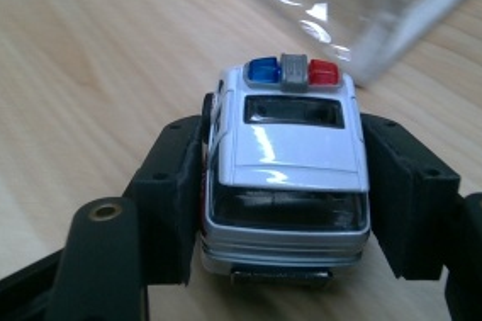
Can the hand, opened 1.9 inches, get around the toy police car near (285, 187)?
yes
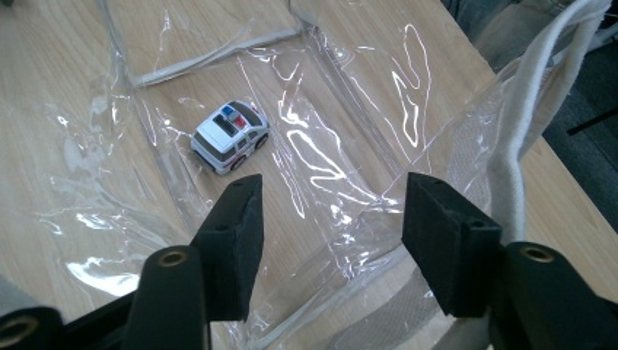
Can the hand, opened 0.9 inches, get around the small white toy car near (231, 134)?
no
